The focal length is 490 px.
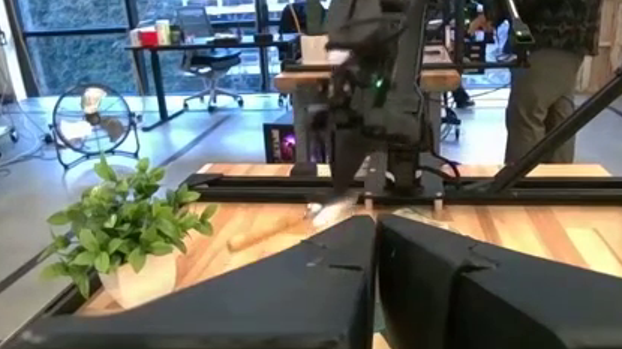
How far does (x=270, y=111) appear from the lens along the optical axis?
4.630 metres

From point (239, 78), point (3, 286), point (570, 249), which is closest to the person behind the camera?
point (570, 249)

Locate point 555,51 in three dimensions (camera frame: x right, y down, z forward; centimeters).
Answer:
(83.8, -42.1, 160.4)

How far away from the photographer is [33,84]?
194.65 inches

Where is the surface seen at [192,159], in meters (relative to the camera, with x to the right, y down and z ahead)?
(-0.866, -0.115, 3.618)

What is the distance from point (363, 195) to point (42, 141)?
4.173 m

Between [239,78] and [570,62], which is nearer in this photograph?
[570,62]

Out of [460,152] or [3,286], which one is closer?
[3,286]

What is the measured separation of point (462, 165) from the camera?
2.910ft

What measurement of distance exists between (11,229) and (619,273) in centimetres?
303.7

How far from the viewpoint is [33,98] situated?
489.8 centimetres

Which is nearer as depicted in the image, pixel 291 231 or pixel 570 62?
pixel 291 231

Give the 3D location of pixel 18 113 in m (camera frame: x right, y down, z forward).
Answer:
(-2.780, -0.591, 4.699)

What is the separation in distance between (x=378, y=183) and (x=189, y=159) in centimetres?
301.0

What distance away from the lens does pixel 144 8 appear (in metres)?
4.570

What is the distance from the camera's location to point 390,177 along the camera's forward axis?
780mm

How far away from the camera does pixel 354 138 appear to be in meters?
0.576

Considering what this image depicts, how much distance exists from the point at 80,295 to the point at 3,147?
4317mm

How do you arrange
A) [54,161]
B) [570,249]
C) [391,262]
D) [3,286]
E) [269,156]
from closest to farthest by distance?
[391,262] < [570,249] < [3,286] < [269,156] < [54,161]

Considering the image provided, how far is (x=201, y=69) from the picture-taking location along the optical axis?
177.72 inches

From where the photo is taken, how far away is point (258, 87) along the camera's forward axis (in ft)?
15.313

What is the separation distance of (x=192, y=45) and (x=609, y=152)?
3364 mm

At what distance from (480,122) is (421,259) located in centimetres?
393.8
